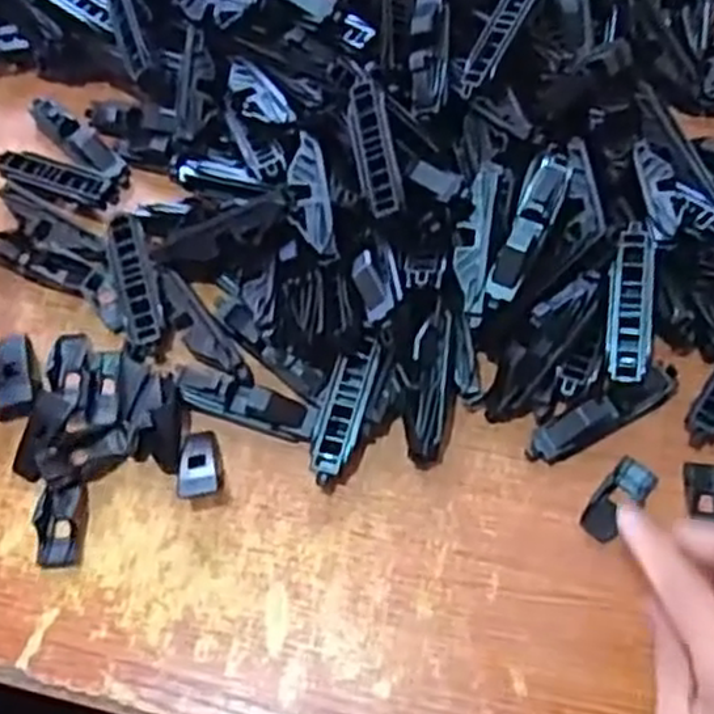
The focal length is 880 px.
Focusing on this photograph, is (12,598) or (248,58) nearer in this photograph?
(12,598)

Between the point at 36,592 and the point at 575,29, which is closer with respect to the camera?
the point at 36,592

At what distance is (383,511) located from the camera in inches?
16.11

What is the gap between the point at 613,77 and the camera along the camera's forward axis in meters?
0.463

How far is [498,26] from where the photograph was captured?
44.2 centimetres

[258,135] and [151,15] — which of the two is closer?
[258,135]

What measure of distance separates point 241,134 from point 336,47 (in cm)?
6.9

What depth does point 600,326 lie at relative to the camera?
413 mm

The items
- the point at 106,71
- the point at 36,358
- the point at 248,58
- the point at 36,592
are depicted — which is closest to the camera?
the point at 36,592

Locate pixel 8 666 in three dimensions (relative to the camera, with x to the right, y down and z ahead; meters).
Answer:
(-0.148, 0.131, 0.387)

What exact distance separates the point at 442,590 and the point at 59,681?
6.55 inches

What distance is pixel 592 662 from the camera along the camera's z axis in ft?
1.229

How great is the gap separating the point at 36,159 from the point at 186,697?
0.978 feet

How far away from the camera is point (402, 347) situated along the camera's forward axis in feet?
1.382

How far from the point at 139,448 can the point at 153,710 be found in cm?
11.4

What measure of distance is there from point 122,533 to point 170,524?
0.022m

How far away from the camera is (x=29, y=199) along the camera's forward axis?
0.483m

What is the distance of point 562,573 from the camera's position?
0.392 metres

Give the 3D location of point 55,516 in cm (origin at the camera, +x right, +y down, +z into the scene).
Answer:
(-13.6, 7.2, 40.9)

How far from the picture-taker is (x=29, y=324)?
46.3 cm

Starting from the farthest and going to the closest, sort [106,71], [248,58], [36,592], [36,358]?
[106,71], [248,58], [36,358], [36,592]

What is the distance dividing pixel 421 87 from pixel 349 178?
2.57 inches

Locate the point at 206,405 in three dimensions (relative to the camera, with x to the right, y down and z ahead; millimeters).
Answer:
(-73, 23, 432)
